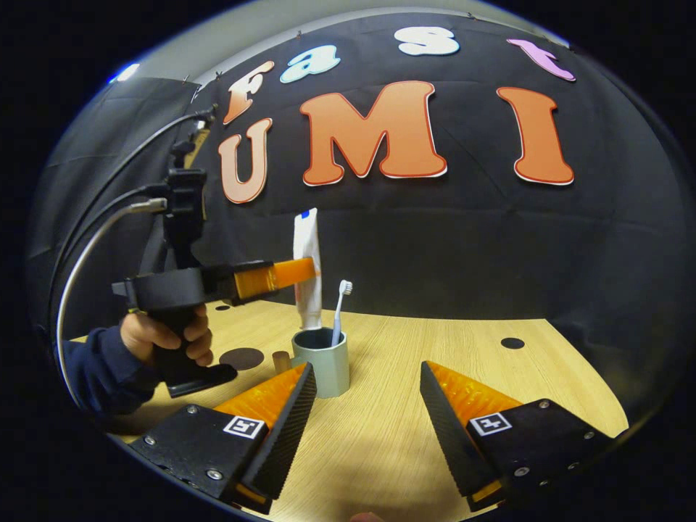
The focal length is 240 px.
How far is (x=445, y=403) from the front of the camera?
82 mm

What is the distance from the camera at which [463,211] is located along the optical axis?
44.3cm

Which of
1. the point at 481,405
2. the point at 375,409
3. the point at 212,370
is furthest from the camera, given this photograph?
the point at 375,409

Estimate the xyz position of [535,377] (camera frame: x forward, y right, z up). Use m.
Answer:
(0.224, 0.286, -0.203)

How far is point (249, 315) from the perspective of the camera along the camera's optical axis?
618 mm

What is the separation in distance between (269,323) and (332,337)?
0.331m

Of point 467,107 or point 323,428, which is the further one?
point 467,107

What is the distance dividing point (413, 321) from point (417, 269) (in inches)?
5.82

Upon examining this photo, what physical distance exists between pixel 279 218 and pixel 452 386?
629mm

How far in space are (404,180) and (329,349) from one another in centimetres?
41.0

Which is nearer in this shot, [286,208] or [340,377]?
[340,377]

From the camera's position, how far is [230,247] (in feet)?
2.484

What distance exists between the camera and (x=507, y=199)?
1.289 feet

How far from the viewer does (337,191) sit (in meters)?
0.539

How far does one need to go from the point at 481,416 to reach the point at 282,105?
2.575ft

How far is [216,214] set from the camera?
0.744 m

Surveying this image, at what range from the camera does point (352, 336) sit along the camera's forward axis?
1.557ft

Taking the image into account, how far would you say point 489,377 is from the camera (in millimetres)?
263

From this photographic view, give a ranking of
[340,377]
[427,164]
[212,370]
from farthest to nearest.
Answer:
[427,164] → [340,377] → [212,370]

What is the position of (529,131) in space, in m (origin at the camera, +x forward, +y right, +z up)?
(0.315, 0.397, 0.338)

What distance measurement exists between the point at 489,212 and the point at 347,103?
17.60 inches

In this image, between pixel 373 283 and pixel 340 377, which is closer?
pixel 340 377

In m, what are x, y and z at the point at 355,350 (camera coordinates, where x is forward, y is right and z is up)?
(0.411, 0.013, -0.192)
